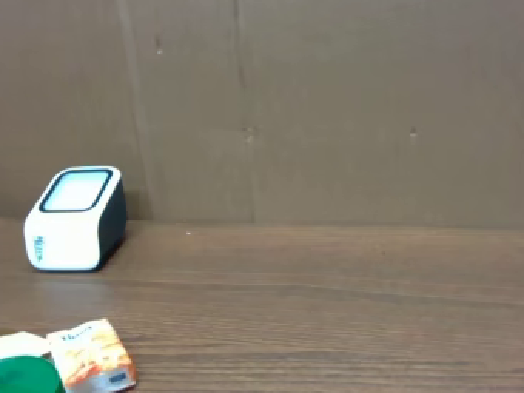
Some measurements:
**If both were the same real size, which would look bigger in the photo: the green-lidded jar or the white barcode scanner?**
The green-lidded jar.

**Which fits the blank to make this true, closer to or farther from: 'the white barcode scanner is ___ the camera than the green-lidded jar'?**
Farther from.

